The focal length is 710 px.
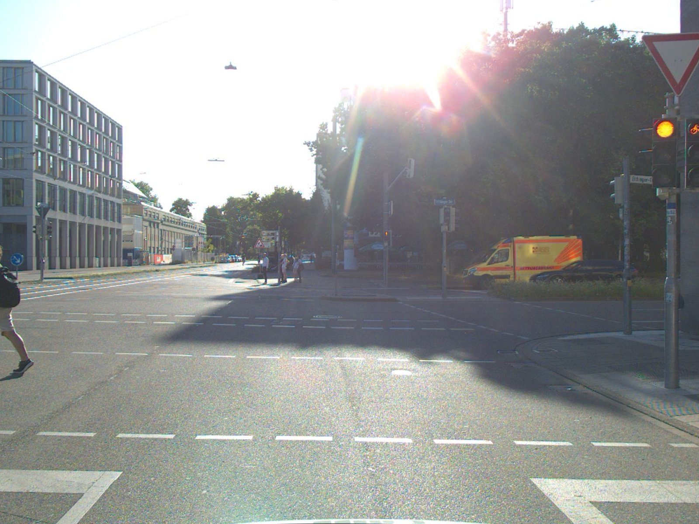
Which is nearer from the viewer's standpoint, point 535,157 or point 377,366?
point 377,366

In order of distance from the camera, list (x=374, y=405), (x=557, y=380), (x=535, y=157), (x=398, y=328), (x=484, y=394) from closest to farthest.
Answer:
1. (x=374, y=405)
2. (x=484, y=394)
3. (x=557, y=380)
4. (x=398, y=328)
5. (x=535, y=157)

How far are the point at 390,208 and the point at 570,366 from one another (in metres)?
31.4

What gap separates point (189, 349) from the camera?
11852 millimetres

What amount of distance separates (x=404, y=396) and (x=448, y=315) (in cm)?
1140

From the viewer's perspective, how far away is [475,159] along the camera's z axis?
143 feet

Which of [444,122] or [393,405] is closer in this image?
[393,405]

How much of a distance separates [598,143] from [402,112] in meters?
12.2

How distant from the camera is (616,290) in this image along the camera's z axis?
24896 mm

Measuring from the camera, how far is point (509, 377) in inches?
387

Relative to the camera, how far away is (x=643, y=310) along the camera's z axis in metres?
20.5

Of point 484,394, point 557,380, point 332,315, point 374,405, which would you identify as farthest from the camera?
point 332,315

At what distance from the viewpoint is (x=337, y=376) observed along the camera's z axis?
955 cm

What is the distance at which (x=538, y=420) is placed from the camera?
7164 mm

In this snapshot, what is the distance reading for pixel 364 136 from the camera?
5531 centimetres

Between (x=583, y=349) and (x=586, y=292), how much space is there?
43.6 feet

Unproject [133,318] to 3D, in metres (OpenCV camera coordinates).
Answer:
(-5.26, 1.31, 17.07)

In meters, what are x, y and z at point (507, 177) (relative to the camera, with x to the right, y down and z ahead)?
(9.53, -4.87, 42.77)

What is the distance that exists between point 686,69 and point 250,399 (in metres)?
6.46

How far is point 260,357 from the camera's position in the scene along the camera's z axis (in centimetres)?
1110

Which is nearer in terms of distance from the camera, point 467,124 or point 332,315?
point 332,315

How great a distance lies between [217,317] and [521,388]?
418 inches

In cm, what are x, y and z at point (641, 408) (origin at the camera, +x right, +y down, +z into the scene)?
(321, 154, 787)
